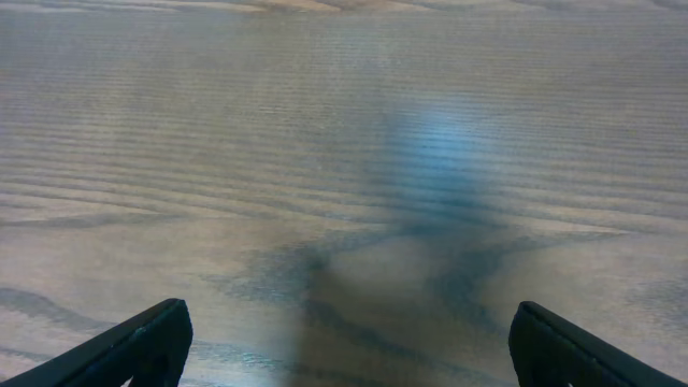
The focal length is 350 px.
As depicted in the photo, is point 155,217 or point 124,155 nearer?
point 155,217

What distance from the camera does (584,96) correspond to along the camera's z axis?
0.749 feet

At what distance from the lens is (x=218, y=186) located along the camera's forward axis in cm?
21.5

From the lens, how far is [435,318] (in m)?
0.17

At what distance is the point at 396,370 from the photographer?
16.6 centimetres

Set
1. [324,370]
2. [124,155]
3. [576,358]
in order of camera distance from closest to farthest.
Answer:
[576,358], [324,370], [124,155]

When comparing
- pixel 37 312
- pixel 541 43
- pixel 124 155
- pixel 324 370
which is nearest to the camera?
pixel 324 370

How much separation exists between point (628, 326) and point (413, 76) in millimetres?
188

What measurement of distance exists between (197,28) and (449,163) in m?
0.22

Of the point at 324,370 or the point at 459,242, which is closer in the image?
the point at 324,370

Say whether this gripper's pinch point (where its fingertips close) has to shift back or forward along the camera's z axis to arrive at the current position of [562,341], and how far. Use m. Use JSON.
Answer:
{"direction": "back", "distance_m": 0.024}

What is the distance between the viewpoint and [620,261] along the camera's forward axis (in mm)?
182

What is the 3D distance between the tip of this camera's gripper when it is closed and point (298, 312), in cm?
9.3

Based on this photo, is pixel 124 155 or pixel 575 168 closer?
pixel 575 168

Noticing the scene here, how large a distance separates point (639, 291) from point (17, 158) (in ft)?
1.25

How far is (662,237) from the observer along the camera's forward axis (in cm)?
18.6

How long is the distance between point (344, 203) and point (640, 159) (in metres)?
0.18

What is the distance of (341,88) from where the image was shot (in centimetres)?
24.1

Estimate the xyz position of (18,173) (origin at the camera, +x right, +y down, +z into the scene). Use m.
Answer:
(-0.216, -0.014, 0.227)

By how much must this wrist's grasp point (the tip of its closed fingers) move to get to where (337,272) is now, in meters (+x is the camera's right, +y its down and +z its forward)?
(-0.004, 0.008, 0.093)

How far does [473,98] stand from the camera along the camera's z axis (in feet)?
0.76

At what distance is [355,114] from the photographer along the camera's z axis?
23.1cm

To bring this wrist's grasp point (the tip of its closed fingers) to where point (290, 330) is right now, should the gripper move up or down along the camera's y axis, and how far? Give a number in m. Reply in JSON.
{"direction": "down", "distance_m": 0.036}

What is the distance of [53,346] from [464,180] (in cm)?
24.1

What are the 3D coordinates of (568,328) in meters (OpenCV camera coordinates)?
(0.048, 0.029, 0.075)

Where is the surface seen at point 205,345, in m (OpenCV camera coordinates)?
(-0.071, 0.077, 0.176)

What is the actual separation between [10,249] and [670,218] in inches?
14.89
